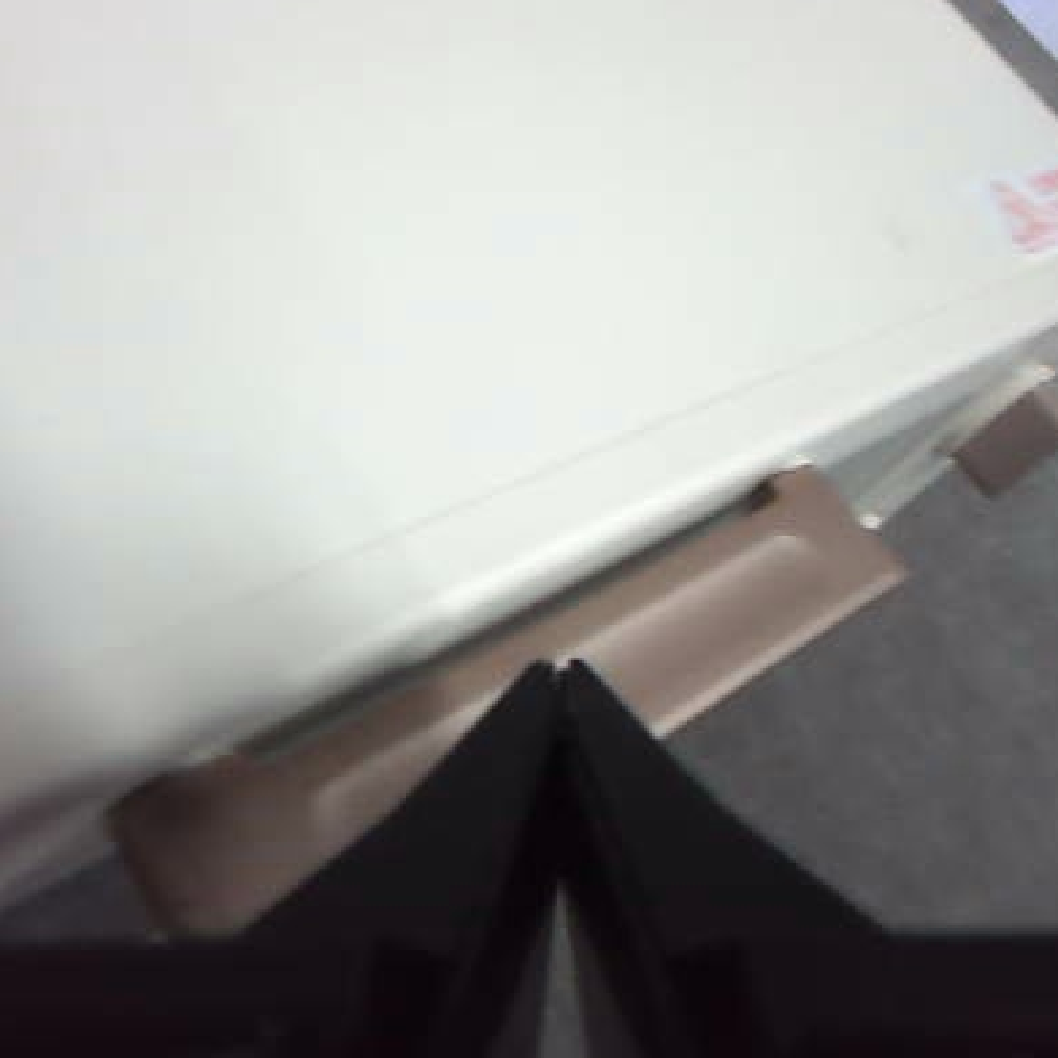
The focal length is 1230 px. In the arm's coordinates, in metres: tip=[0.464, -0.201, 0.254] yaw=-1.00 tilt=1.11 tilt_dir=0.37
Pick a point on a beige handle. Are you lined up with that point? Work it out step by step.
Beige handle: pixel (769, 591)
Going straight down, the gripper lands at: (470, 861)
Gap right in the image ≈ 0.053 m
Gap up in the image ≈ 0.057 m
Image right, in the arm's axes = (cos(yaw), sin(yaw)) = (cos(-1.00), sin(-1.00)) = (0.540, -0.841)
Image up, in the arm's axes = (-sin(yaw), cos(yaw)) = (0.841, 0.540)
Move = gap right × image right + gap up × image up = 0.053 × (0.540, -0.841) + 0.057 × (0.841, 0.540) = (0.077, -0.014) m
New position = tip + move = (0.464, -0.201) + (0.077, -0.014) = (0.541, -0.215) m
Length of the move = √(0.077² + (-0.014)²) = 0.078 m
Lined up (within 0.02 m)? 0.078 ≥ 0.02, so no
